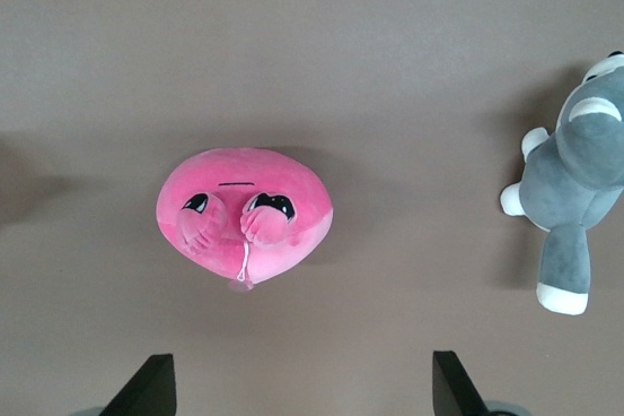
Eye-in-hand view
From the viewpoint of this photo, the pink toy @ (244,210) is 394 mm away.
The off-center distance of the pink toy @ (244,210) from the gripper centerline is 67 mm to the left.
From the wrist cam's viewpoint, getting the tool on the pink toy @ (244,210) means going up.
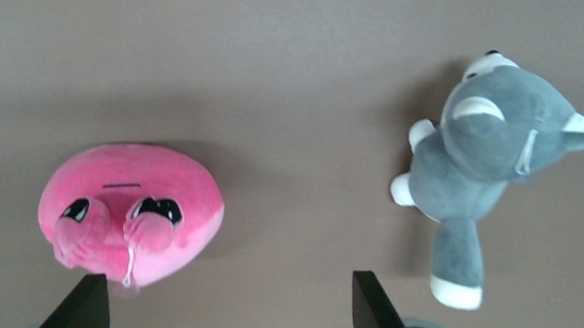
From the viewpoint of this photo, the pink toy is 352 mm away.
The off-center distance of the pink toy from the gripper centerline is 96 mm to the left.
